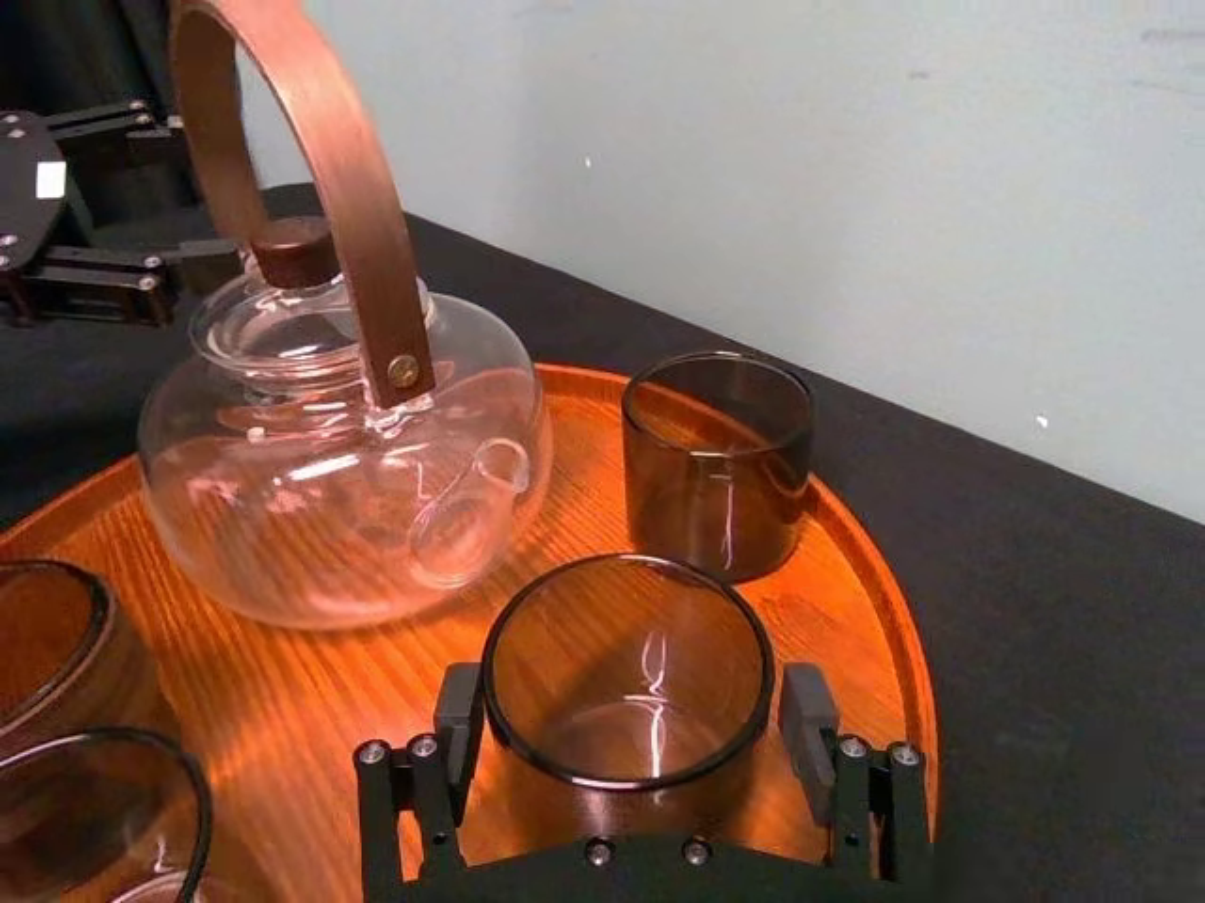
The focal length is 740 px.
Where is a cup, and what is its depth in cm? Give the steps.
Pixel: (718, 422)
Opposite edges: (626, 466), (808, 466)
Span in the image = 808 - 626 = 182 px
Physical span: about 6.3 cm
Depth = focal length * physical span / span in the image = 740 * 6.3 / 182 = 25.6 cm
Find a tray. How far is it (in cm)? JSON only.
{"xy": [277, 704], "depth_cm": 23.5}
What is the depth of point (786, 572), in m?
0.270
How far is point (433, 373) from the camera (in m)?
0.220
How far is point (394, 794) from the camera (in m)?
0.146
